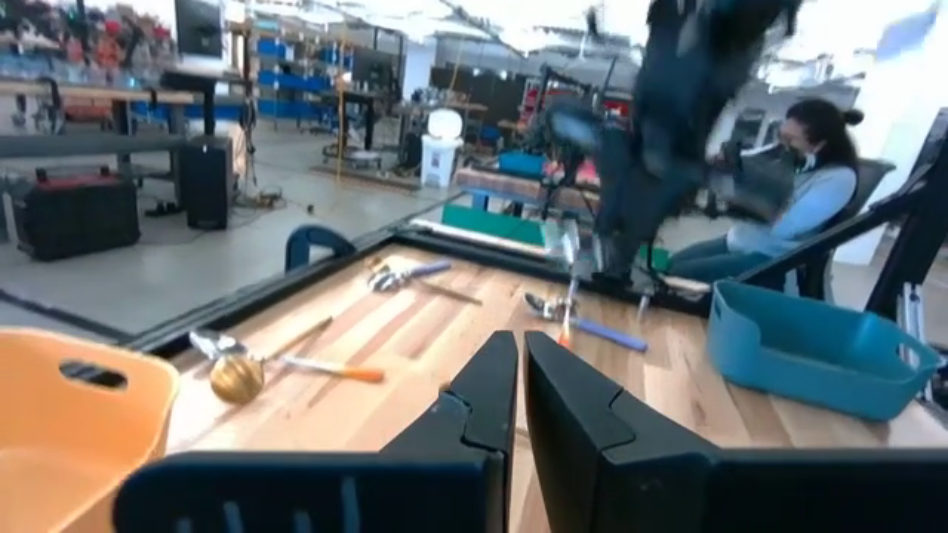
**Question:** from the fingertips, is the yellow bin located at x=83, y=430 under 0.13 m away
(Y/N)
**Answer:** N.

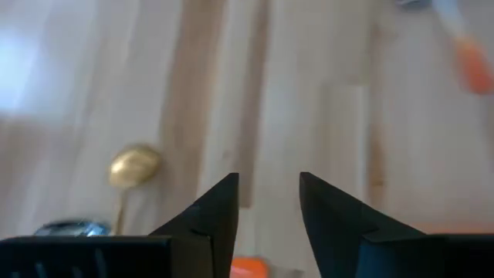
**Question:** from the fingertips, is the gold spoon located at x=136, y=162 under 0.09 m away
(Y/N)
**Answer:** N.

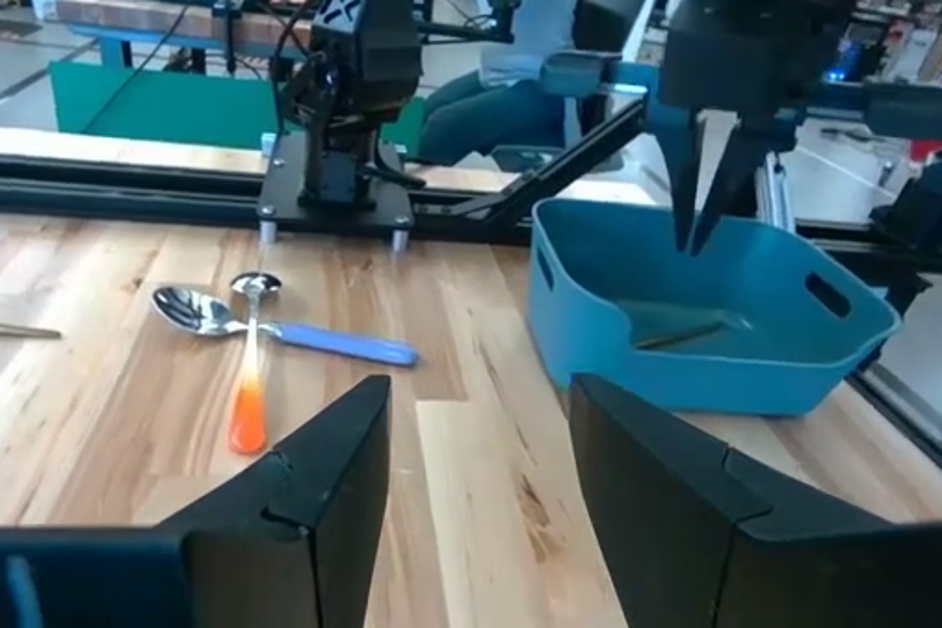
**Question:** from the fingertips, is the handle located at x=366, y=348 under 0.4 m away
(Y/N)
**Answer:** Y.

